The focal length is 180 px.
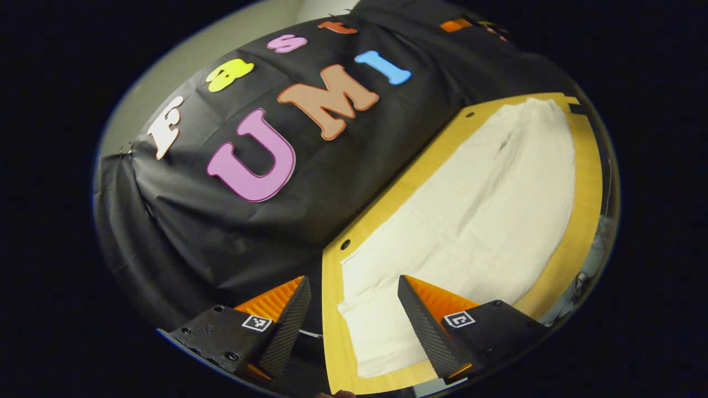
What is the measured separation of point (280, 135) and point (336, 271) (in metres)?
0.524

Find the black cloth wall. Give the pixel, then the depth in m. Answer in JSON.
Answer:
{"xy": [221, 237], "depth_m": 0.546}

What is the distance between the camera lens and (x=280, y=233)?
65.2 cm

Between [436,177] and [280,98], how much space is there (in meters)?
0.583

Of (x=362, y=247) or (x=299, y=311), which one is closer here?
(x=299, y=311)

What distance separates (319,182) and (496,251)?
560mm

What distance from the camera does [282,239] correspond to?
2.216 ft

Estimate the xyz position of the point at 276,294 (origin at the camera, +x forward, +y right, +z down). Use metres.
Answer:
(0.101, -0.054, 0.074)

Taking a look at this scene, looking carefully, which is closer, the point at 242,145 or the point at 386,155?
the point at 242,145

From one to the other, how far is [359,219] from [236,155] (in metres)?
0.545

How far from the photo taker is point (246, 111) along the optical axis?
0.445 meters

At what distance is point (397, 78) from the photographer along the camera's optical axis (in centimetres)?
61.7

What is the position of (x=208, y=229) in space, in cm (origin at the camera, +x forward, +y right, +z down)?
(51.3, -56.9, 12.2)

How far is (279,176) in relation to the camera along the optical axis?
1.796 feet

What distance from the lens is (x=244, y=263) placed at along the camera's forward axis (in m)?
0.591

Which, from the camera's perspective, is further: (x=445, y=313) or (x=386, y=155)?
(x=386, y=155)

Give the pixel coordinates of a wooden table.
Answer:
(587, 182)

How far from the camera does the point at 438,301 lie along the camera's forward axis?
88 millimetres

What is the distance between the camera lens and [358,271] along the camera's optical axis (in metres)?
0.417
